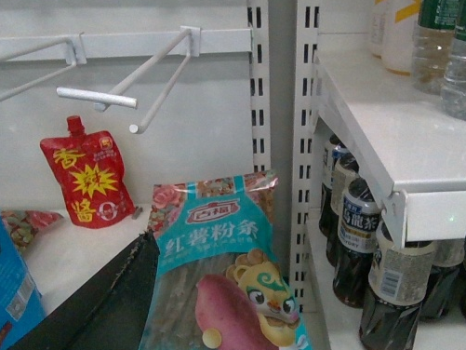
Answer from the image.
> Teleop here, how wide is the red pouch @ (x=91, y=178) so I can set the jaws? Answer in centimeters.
9.4
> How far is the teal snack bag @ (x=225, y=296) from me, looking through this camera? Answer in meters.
0.392
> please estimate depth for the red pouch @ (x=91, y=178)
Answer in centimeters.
53.9
